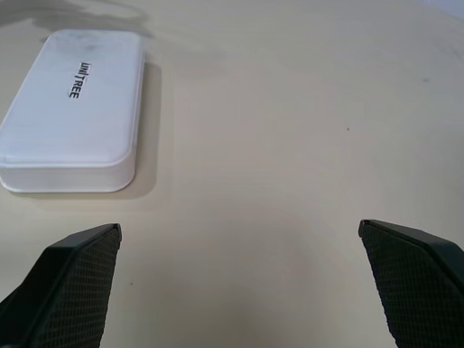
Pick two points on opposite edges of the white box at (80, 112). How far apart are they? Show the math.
Physical size ≈ 7.2 cm
Edges: (10, 107), (138, 117)
Size in the image = √((138 - 10)² + (117 - 107)²) = 128 px
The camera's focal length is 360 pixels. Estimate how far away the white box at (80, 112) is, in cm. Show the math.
Depth = focal length · physical size / size in the image = 360 · 7.2 / 128 = 20.2 cm
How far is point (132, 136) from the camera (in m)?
0.198
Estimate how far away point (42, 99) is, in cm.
20.7
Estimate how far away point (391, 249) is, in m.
0.085
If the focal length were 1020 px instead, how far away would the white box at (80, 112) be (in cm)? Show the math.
Depth = focal length · physical size / size in the image = 1020 · 7.2 / 128 = 57.4 cm
